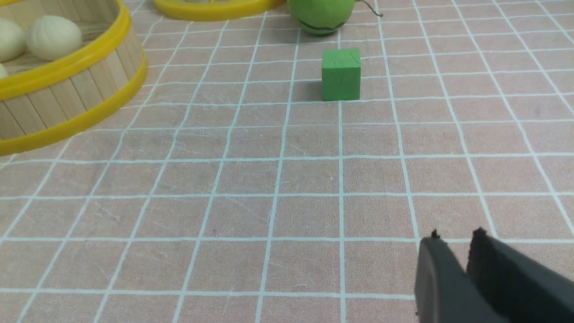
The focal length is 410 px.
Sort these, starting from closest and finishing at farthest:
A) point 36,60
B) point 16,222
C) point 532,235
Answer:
point 532,235, point 16,222, point 36,60

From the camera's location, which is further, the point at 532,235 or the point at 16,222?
the point at 16,222

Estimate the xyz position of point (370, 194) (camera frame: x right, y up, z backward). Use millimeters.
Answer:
(61, -21, -296)

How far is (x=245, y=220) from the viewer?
290 mm

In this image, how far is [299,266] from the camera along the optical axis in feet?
0.849

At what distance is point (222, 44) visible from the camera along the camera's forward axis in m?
0.485

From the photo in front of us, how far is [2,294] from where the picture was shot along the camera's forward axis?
0.881 ft

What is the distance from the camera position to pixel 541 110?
34.2 cm

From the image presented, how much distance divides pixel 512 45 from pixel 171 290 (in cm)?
39.7

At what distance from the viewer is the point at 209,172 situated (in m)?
0.331

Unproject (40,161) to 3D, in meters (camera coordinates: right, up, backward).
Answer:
(-0.218, 0.004, -0.361)

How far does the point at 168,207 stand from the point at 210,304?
0.091 m

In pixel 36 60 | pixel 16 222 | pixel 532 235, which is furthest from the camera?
pixel 36 60

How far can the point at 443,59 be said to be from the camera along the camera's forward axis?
16.21 inches

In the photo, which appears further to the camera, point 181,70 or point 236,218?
point 181,70

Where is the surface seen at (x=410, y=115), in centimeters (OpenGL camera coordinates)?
(10.7, 4.5, -35.5)

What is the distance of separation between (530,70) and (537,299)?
1.182 ft

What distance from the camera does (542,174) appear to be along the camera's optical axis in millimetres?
292

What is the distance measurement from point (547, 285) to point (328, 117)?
285mm

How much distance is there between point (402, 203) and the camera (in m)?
0.287

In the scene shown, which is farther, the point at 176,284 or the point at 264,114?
the point at 264,114

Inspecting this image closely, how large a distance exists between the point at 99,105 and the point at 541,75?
1.351 feet

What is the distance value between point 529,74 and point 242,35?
12.25 inches
